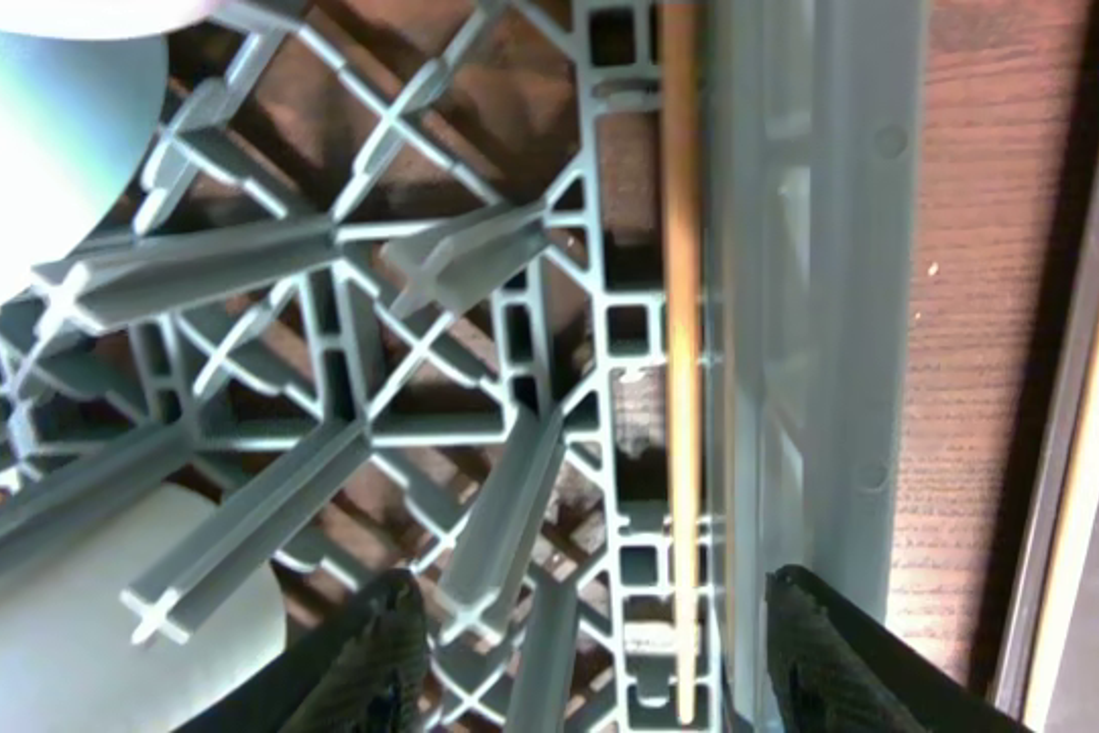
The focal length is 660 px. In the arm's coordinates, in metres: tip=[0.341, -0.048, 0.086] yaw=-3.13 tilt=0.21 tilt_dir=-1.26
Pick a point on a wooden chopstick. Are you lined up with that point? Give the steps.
Wooden chopstick: pixel (684, 349)
Going straight down, the gripper lands at: (603, 420)
Error right in the picture ≈ 0.020 m
Error up in the picture ≈ 0.020 m
Picture right, in the arm's axes = (cos(yaw), sin(yaw)) = (cos(-3.13), sin(-3.13)) = (-1.000, -0.012)
Picture up, in the arm's axes = (-sin(yaw), cos(yaw)) = (0.012, -1.000)
Move = error right × picture right + error up × picture up = 0.020 × (-1.000, -0.012) + 0.020 × (0.012, -1.000) = (-0.020, -0.020) m
New position = tip + move = (0.341, -0.048) + (-0.020, -0.020) = (0.321, -0.068) m
Length of the move = √((-0.020)² + (-0.020)²) = 0.028 m
Lined up (within 0.02 m)? 0.028 ≥ 0.02, so no
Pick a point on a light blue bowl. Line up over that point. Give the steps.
Light blue bowl: pixel (17, 102)
Going straight down, the gripper lands at: (603, 420)
Error right in the picture ≈ -0.088 m
Error up in the picture ≈ 0.069 m
Picture right, in the arm's axes = (cos(yaw), sin(yaw)) = (cos(-3.13), sin(-3.13)) = (-1.000, -0.012)
Picture up, in the arm's axes = (-sin(yaw), cos(yaw)) = (0.012, -1.000)
Move = error right × picture right + error up × picture up = -0.088 × (-1.000, -0.012) + 0.069 × (0.012, -1.000) = (0.089, -0.068) m
New position = tip + move = (0.341, -0.048) + (0.089, -0.068) = (0.430, -0.116) m
Length of the move = √(0.089² + (-0.068)²) = 0.112 m
Already lined up (within 0.02 m)? 0.112 ≥ 0.02, so no
